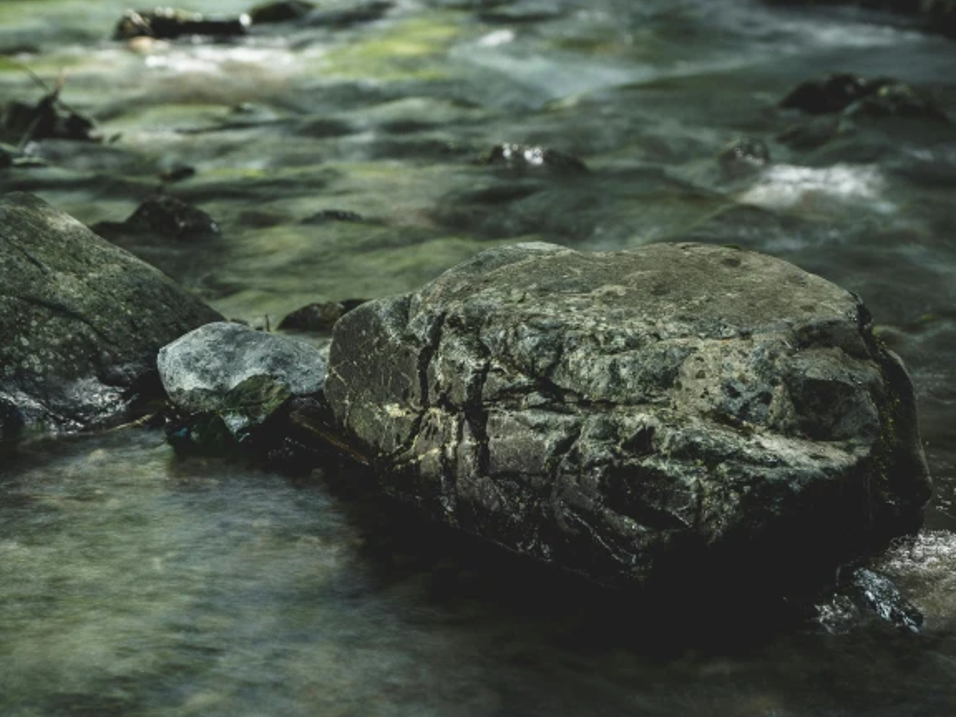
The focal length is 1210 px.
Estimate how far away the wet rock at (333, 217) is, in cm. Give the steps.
Endpoints: (302, 220), (365, 218)
Real size ~ 32.8 cm
Size in the image = sqrt((365 - 302)**2 + (220 - 218)**2) = 63 px
Distance from the camera = focal length * real size / size in the image = 1210 * 32.8 / 63 = 630.0 cm
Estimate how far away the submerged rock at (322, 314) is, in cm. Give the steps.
Endpoints: (276, 328), (368, 300)
Real size ~ 36.3 cm
Size in the image = sqrt((368 - 276)**2 + (328 - 300)**2) = 96 px
Distance from the camera = focal length * real size / size in the image = 1210 * 36.3 / 96 = 457.5 cm
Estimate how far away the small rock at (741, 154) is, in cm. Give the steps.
Endpoints: (717, 158), (771, 158)
Real size ~ 33.2 cm
Size in the image = 771 - 717 = 54 px
Distance from the camera = focal length * real size / size in the image = 1210 * 33.2 / 54 = 743.9 cm
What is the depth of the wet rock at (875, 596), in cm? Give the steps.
Endpoints: (815, 615), (922, 614)
Real size ~ 24.2 cm
Size in the image = sqrt((922 - 815)**2 + (615 - 614)**2) = 107 px
Distance from the camera = focal length * real size / size in the image = 1210 * 24.2 / 107 = 273.7 cm
